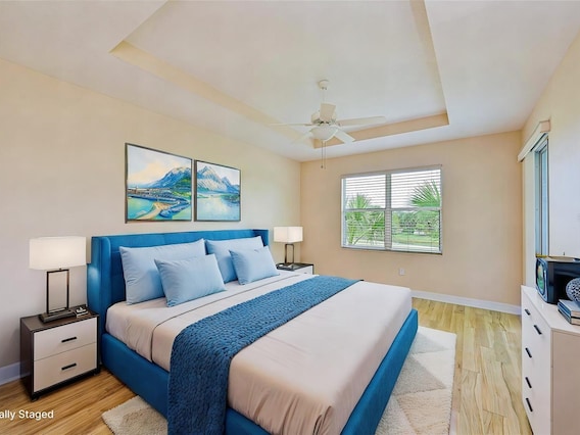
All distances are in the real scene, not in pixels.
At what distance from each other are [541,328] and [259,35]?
8.70 ft

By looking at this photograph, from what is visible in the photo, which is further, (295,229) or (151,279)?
(295,229)

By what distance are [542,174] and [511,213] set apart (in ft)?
3.00

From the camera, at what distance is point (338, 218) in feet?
17.5

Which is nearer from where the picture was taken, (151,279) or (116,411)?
(116,411)

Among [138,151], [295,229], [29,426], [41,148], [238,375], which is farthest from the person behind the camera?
[295,229]

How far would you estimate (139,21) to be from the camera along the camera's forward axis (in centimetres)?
174

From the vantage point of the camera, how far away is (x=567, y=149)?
2.07 meters

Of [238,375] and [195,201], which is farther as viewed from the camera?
[195,201]

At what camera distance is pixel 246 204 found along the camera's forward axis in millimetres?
4366

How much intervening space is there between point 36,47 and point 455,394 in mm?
4073

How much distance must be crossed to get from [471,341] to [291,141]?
11.4ft

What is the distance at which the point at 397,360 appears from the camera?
2.06 metres

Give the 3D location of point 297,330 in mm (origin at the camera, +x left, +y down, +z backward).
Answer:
(-49, 763, -1831)

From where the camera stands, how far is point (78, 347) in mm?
2158

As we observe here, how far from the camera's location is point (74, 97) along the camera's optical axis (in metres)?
2.47

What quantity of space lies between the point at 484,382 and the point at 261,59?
329cm

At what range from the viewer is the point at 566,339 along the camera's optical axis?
51.1 inches

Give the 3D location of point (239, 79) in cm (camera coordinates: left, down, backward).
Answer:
(51, -139, -270)

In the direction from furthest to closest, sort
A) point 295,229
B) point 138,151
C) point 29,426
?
1. point 295,229
2. point 138,151
3. point 29,426

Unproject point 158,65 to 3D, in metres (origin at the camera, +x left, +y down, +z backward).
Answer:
(1.18, -1.36, -2.40)

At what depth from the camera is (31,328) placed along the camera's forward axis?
6.52 feet

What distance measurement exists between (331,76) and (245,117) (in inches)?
46.7
